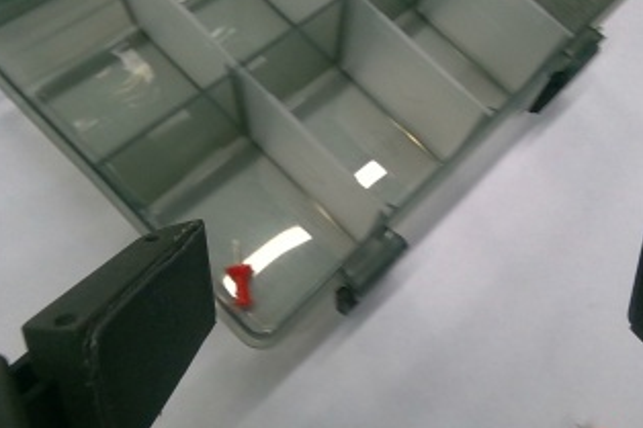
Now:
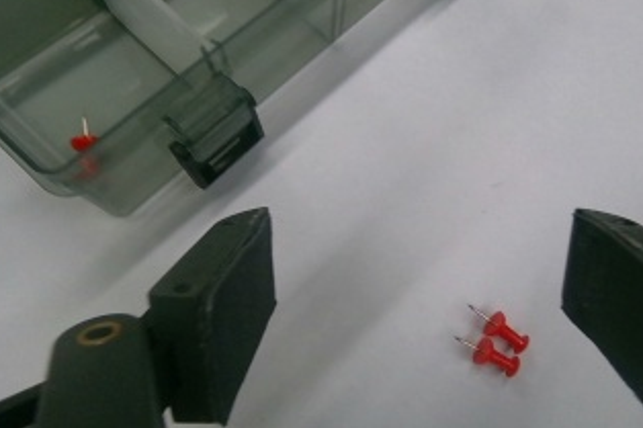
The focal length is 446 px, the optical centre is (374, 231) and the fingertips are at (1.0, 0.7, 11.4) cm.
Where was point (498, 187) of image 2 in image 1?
[595, 307]
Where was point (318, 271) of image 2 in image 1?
[441, 390]
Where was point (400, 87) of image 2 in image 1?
[505, 210]
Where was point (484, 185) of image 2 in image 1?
[582, 305]
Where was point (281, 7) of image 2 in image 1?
[443, 172]
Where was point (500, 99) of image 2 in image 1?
[593, 221]
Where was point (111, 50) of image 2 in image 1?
[248, 171]
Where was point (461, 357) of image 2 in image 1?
out of view
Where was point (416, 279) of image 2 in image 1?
[526, 396]
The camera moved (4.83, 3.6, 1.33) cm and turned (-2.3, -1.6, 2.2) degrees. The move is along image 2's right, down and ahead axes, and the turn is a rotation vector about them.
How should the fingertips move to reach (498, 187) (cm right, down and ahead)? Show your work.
Same point in image 1: (595, 307)
Lens distortion: small
Without the rotation = (595, 307) rotated by (2.3, 1.6, -2.2) degrees = (612, 281)
Parallax in x = 612 - 498 = 114 px
Pixels from centre = 612 - 374 = 238 px
Depth = (focal length * move right - pixels from centre * move ahead) / parallax = (446 * 4.83 - 238 * 1.33) / 114 = (2154.18 - 316.54) / 114 = 1837.64 / 114 = 16.1 cm
Right of the camera = (x - centre x) * depth / focal length = (498 - 374) * 16.1 / 446 = 4.5 cm
Down from the camera = (y - centre y) * depth / focal length = (187 - 231) * 16.1 / 446 = -1.6 cm
Offset = (right, down, depth) - fingertips = (4.5, -1.6, 16.1) - (1.0, 0.7, 11.4) = (3.5, -2.3, 4.7) cm
Is that point where the fingertips would close? no
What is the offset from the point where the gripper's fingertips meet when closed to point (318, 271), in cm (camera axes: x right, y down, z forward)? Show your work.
Same point in image 1: (441, 390)
Lens distortion: small
Without the rotation = (441, 390) rotated by (2.3, 1.6, -2.2) degrees = (458, 368)
Parallax in x = 458 - 318 = 140 px
Pixels from centre = 458 - 374 = 84 px
Depth = (focal length * move right - pixels from centre * move ahead) / parallax = (446 * 4.83 - 84 * 1.33) / 140 = (2154.18 - 111.72) / 140 = 2042.46 / 140 = 14.6 cm
Right of the camera = (x - centre x) * depth / focal length = (318 - 374) * 14.6 / 446 = -1.8 cm
Down from the camera = (y - centre y) * depth / focal length = (271 - 231) * 14.6 / 446 = 1.3 cm
Offset = (right, down, depth) - fingertips = (-1.8, 1.3, 14.6) - (1.0, 0.7, 11.4) = (-2.8, 0.6, 3.2) cm
Is that point where the fingertips would close? no
